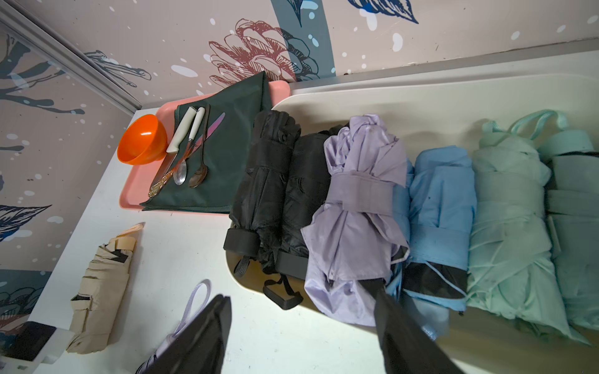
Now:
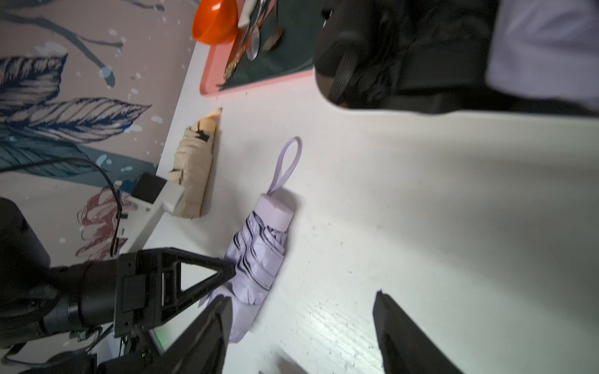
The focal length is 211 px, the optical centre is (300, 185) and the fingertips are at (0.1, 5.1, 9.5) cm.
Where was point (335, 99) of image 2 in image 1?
[236, 278]
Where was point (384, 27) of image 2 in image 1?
[262, 245]
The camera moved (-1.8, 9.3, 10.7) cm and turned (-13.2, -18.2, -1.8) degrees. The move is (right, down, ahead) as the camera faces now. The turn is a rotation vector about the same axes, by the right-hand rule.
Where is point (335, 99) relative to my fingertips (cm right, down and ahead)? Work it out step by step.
In image 1: (236, 278)
Lens distortion: small, but non-square pixels can throw off triangulation
Depth ≈ 15.1 cm
Right of the camera ≈ 2.5 cm
Down from the camera ≈ -5.7 cm
Offset = (right, down, depth) - fingertips = (2.5, -5.7, 15.1) - (0.1, 5.1, 9.5) = (2.4, -10.8, 5.6) cm
Between the fingers? no
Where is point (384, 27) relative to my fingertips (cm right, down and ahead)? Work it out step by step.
In image 1: (262, 245)
Lens distortion: small, but non-square pixels can throw off triangulation
Depth ≈ 12.6 cm
Right of the camera ≈ 5.0 cm
Down from the camera ≈ -8.8 cm
Offset = (right, down, depth) - fingertips = (5.0, -8.8, 12.6) - (0.1, 5.1, 9.5) = (4.9, -13.9, 3.1) cm
Between the fingers? no
